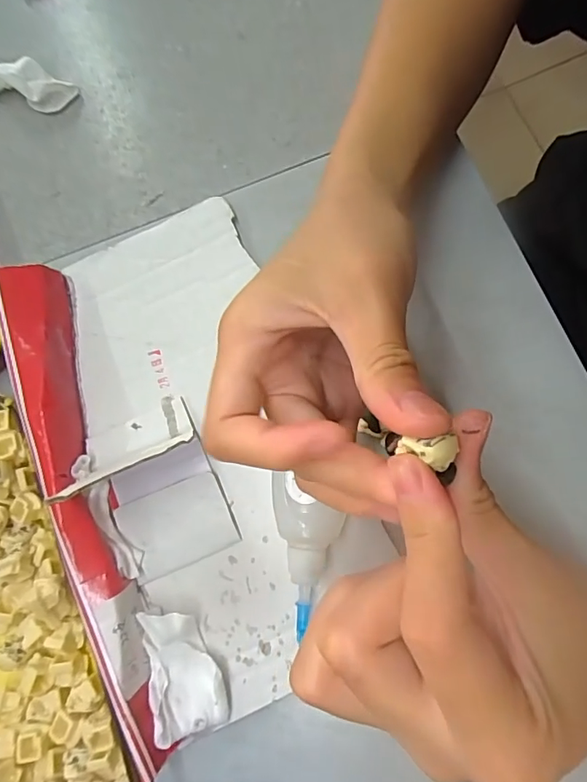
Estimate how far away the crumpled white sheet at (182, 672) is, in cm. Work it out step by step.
Opposite edges: (147, 612), (167, 750)
Physical size ≈ 6.1 cm
Size in pixels = sqrt((167 - 147)^2 + (750 - 612)^2) = 139 px
Focal length ≈ 480 px
Distance from the camera = focal length * physical size / size in pixels = 480 * 6.1 / 139 = 21.1 cm
